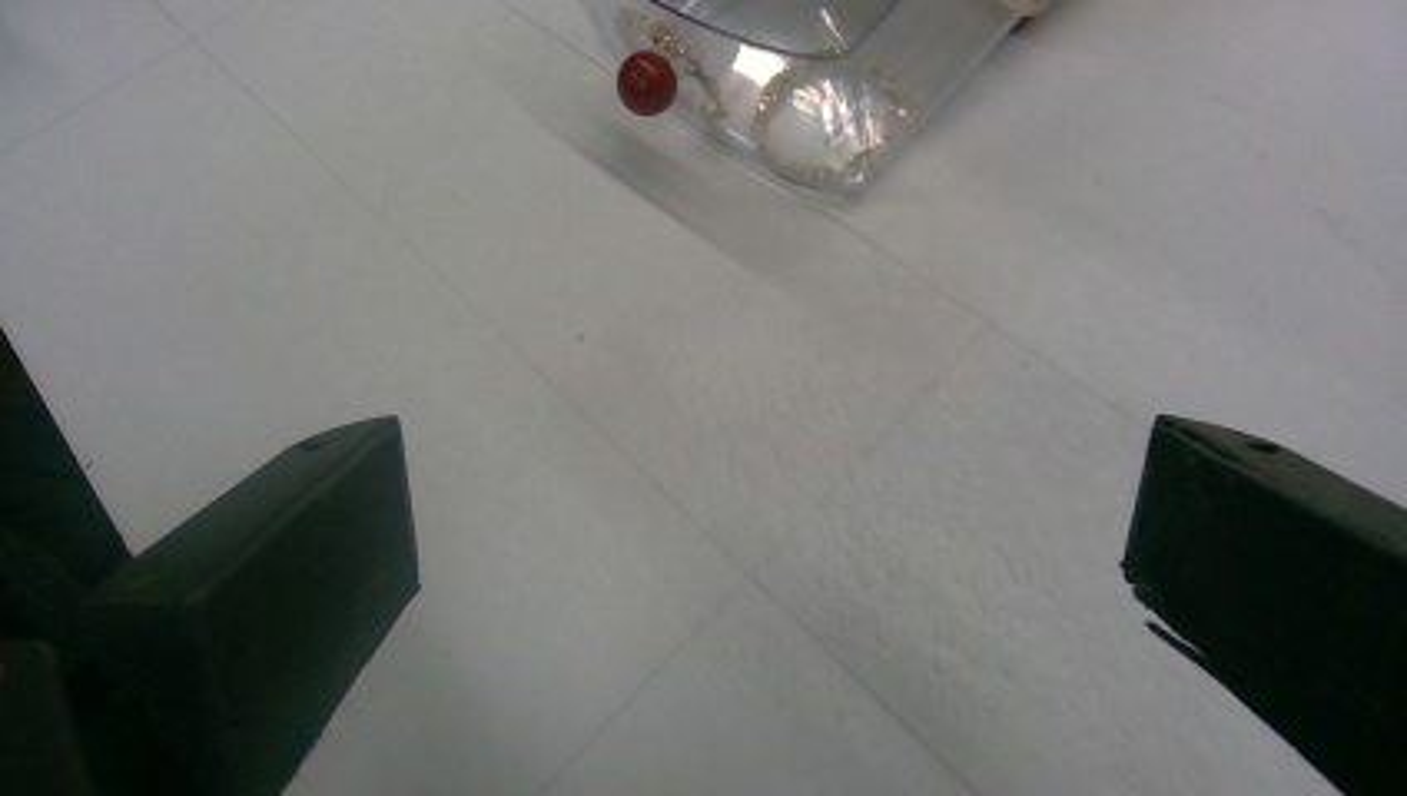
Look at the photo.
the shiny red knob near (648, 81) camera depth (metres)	0.198
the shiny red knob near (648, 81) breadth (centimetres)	1.6
